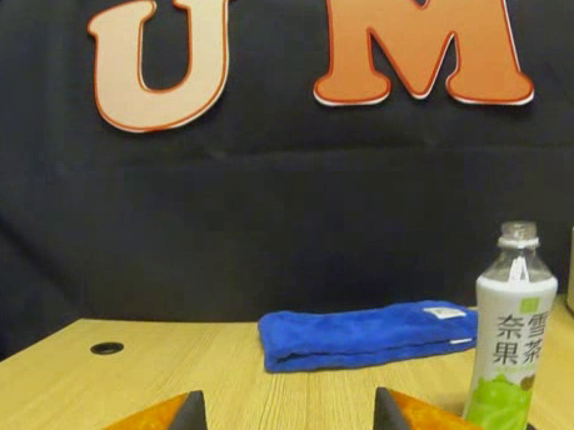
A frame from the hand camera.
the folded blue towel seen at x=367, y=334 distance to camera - 53.6 cm
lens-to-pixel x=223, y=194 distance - 68.9 cm
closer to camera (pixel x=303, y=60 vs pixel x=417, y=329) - Pixel x=417, y=329
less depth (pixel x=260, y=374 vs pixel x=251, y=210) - Pixel x=260, y=374
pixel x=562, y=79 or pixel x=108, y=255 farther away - Pixel x=108, y=255
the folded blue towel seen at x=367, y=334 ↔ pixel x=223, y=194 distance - 35.8 cm
